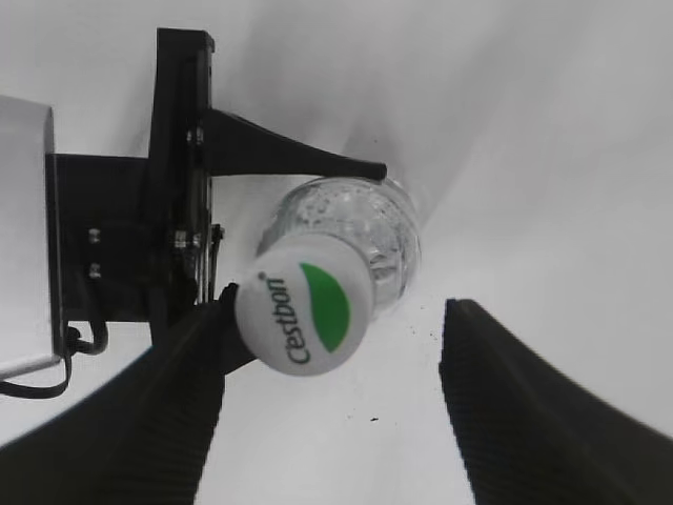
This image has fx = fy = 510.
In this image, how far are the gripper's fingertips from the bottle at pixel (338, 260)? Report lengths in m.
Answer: 0.020
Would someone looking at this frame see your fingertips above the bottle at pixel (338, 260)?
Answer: no
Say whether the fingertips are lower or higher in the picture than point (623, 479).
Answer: higher
